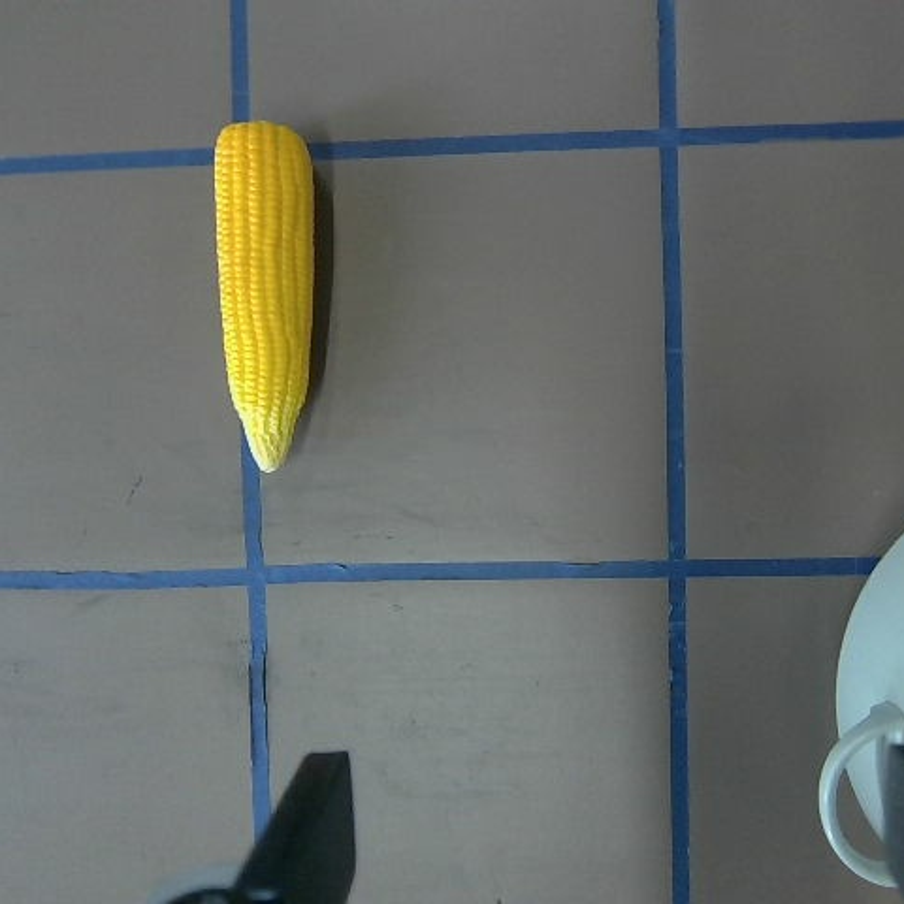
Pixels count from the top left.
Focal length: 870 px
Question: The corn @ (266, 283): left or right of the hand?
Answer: left

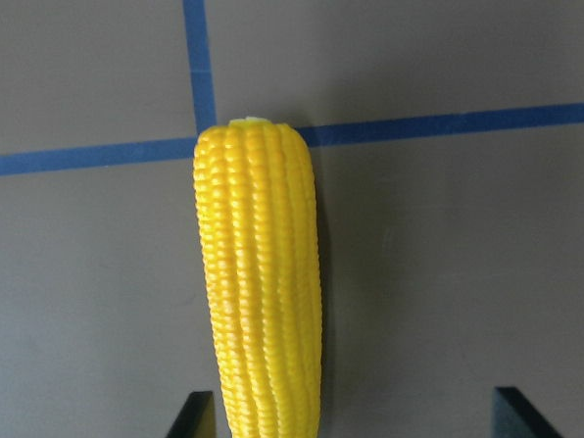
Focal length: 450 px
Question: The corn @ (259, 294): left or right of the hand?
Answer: left

